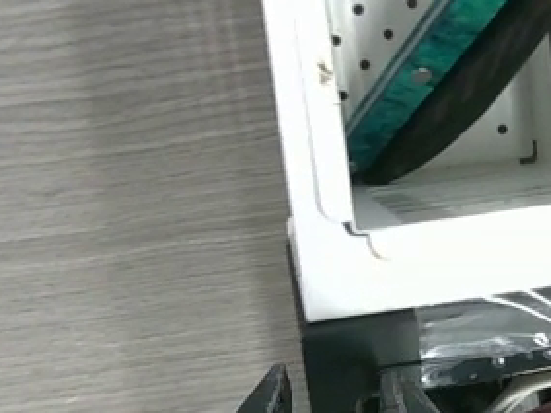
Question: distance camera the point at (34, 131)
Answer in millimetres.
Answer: 277 mm

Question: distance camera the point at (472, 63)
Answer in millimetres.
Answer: 197 mm

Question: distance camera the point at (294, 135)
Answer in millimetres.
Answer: 150 mm

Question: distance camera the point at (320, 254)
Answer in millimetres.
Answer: 152 mm

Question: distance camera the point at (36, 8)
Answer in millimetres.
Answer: 274 mm

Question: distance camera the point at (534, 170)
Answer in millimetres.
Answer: 245 mm

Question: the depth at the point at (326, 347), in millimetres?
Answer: 154 mm

